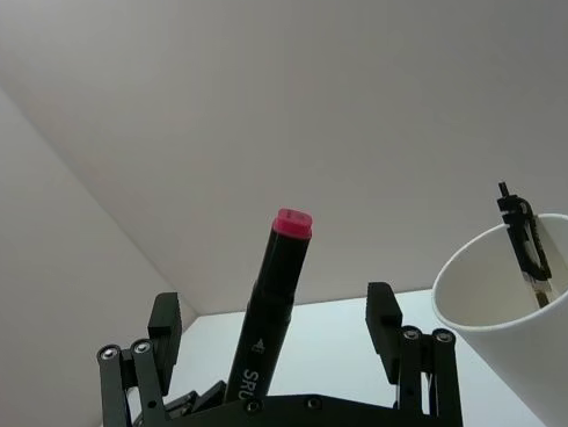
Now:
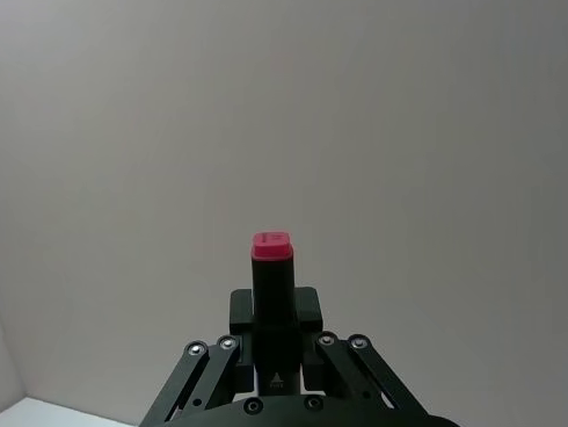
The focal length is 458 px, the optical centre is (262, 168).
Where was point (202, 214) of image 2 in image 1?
[280, 87]
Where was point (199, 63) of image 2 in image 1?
out of view
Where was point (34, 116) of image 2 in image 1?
[101, 68]
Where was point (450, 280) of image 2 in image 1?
[550, 37]
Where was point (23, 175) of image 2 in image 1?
[115, 128]
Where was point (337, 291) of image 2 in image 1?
[435, 104]
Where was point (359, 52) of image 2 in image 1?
out of view
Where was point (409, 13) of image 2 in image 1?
out of view
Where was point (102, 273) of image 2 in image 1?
[213, 185]
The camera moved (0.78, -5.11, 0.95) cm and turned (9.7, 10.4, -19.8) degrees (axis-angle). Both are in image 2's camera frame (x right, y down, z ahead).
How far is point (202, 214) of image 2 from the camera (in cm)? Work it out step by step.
Match in image 1: (280, 87)
Lens distortion: small
Corrected for the turn = (280, 87) rotated by (-9.7, -10.4, 19.8) degrees = (211, 160)
Disparity in y = 160 - 214 = -54 px
Pixels from centre = 160 - 168 = -8 px
Depth = (focal length * move down - pixels from centre * move ahead) / disparity = (458 * (-5.11) - (-8) * 0.95) / (-54) = (-2340.38 - (-7.6)) / (-54) = -2332.78 / (-54) = 43.2 cm
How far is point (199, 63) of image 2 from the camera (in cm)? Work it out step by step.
Match in image 1: out of view, so can't triangulate
Estimated depth: about 38.8 cm
